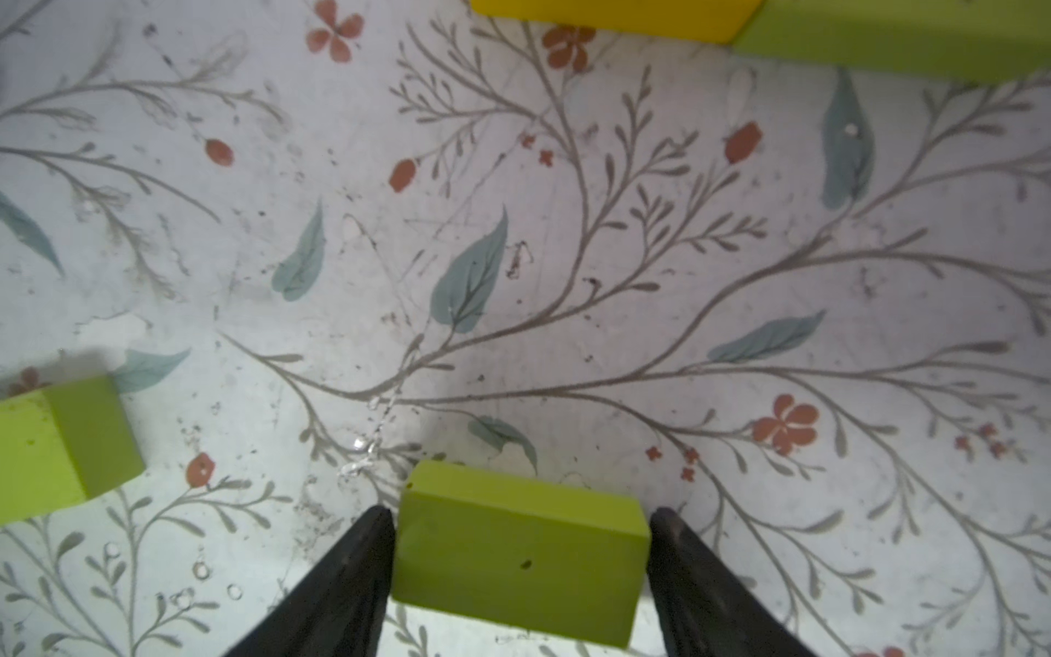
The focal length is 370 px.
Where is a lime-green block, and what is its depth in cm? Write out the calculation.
Pixel: (516, 551)
Edge pixels: (397, 529), (643, 575)
Size in the image = √((643 - 397)² + (575 - 529)²) = 250 px
Real size ≈ 5.4 cm
Distance from the camera = focal length · real size / size in the image = 370 · 5.4 / 250 = 8.0 cm
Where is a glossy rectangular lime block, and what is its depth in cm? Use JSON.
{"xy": [906, 46], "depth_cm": 7.5}
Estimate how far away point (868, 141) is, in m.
0.086
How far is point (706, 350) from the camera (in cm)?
9.4
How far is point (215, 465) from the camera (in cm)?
10.9
